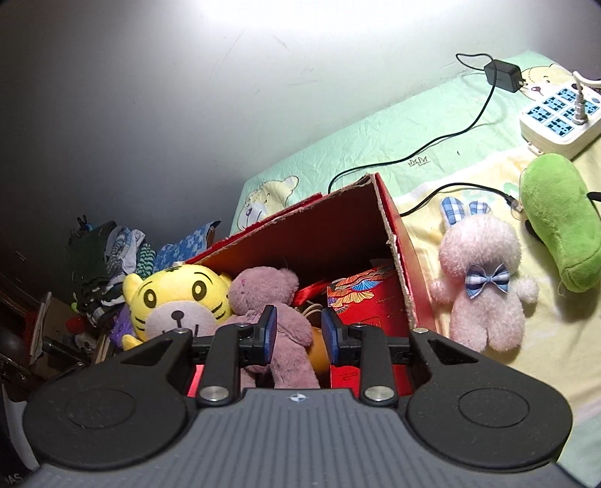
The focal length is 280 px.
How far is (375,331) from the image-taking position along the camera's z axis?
0.302 ft

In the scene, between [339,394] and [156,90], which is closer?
[339,394]

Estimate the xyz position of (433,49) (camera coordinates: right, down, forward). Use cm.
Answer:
(25.3, -36.7, 39.5)

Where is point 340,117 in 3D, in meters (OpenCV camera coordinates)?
(0.082, -0.259, 0.534)

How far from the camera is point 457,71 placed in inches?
16.49

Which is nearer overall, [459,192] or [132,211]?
[459,192]

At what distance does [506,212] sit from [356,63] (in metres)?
0.377

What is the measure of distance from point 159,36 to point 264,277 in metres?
0.509

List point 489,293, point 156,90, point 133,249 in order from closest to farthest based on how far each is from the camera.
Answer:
1. point 489,293
2. point 156,90
3. point 133,249

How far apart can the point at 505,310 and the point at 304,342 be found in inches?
6.83

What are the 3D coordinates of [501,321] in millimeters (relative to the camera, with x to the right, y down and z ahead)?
(162, 62, 178)

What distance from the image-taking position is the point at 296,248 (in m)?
0.283

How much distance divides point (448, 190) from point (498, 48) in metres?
0.391

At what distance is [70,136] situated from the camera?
0.533 metres

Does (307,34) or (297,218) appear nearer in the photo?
(297,218)

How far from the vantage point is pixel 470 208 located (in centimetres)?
26.8

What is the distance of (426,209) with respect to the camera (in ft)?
1.059

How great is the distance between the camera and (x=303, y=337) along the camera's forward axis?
0.233 meters

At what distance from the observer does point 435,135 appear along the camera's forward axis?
0.382 m

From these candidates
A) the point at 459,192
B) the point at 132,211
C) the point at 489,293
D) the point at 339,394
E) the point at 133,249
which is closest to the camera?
the point at 339,394

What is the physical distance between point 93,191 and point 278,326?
0.800 m

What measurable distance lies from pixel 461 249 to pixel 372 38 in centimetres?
42.4

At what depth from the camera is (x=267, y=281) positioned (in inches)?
10.34
